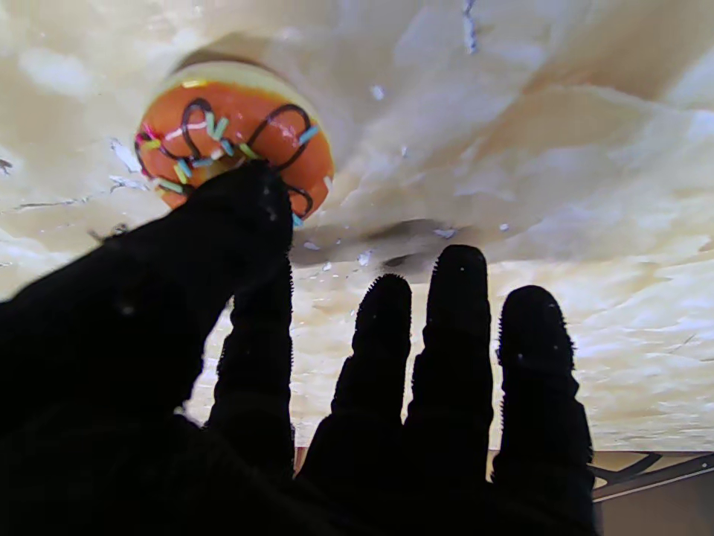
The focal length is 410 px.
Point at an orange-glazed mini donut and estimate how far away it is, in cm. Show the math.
Location: (229, 116)
Edge pixels: (140, 127), (331, 151)
Span in the image = sqrt((331 - 140)^2 + (151 - 127)^2) = 193 px
Real span ≈ 4.8 cm
Distance = focal length * real span / span in the image = 410 * 4.8 / 193 = 10.2 cm
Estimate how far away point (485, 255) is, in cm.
14.9
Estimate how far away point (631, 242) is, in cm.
13.7
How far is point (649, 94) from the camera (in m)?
0.093
